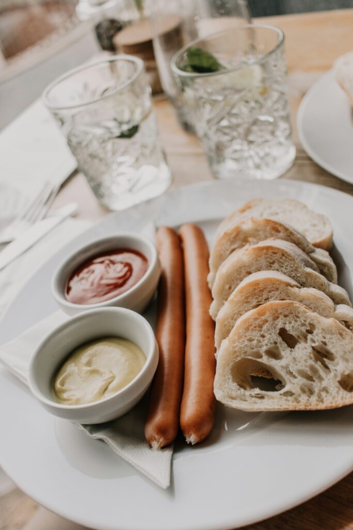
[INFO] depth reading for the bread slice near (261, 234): 528 mm
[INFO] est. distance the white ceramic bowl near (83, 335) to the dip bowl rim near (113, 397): 73 mm
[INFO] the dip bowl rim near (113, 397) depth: 463 mm
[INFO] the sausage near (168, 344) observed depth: 521 mm
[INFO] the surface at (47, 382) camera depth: 497 mm
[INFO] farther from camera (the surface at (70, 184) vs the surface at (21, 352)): The surface at (70, 184)
